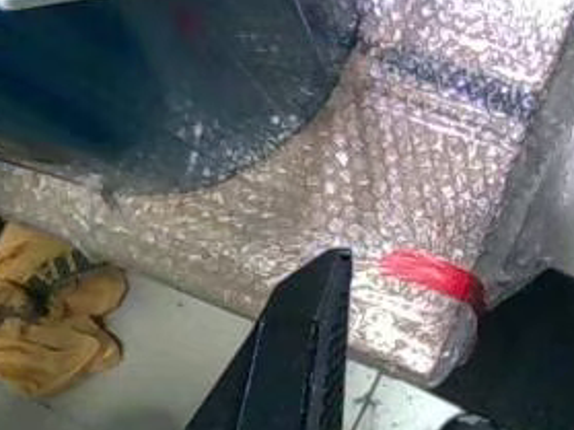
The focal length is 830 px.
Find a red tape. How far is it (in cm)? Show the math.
Position in the image: (424, 276)
Edge pixels: (386, 255), (484, 295)
Apparent size = √((484 − 386)² + (295 − 255)²) = 106 px
Actual size ≈ 6.3 cm
Distance from the camera = focal length × actual size / apparent size = 830 × 6.3 / 106 = 49.3 cm
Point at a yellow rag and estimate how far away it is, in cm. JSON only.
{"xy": [29, 309], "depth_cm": 77.2}
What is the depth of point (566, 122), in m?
0.595
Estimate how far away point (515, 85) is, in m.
0.487
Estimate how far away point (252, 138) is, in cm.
44.0
